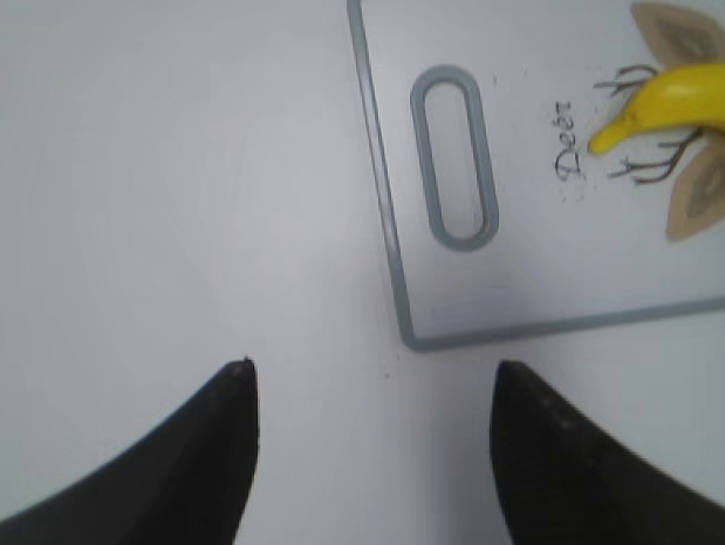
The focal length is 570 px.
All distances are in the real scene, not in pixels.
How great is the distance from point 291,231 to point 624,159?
0.195m

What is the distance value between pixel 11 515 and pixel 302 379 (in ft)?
0.665

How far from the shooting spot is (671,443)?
34.5 cm

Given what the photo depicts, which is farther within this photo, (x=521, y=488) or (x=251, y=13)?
(x=251, y=13)

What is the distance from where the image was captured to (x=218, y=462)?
0.304 ft

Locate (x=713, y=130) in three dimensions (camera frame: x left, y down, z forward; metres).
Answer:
(-0.196, -0.079, 0.321)

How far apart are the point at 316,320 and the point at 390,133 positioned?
4.68 inches

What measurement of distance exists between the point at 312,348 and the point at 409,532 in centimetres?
12.6

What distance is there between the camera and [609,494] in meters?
0.073

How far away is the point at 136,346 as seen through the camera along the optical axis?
0.352 meters

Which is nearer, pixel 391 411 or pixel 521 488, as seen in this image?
pixel 521 488

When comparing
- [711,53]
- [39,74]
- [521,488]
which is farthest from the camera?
[39,74]

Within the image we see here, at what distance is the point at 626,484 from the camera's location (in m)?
0.076

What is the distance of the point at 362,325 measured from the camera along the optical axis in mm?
345

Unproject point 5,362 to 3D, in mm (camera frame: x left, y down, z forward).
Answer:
(218, 55, 356)

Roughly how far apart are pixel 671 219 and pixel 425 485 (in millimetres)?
211

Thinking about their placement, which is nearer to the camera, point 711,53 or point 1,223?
point 711,53

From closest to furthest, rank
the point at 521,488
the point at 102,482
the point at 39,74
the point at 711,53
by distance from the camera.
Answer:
the point at 102,482 → the point at 521,488 → the point at 711,53 → the point at 39,74

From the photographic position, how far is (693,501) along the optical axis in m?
0.072

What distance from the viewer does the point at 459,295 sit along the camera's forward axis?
0.336m

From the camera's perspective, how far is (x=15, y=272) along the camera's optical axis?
350mm

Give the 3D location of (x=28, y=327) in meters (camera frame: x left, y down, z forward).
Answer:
(0.202, 0.033, 0.353)

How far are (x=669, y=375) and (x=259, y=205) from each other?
0.261 m
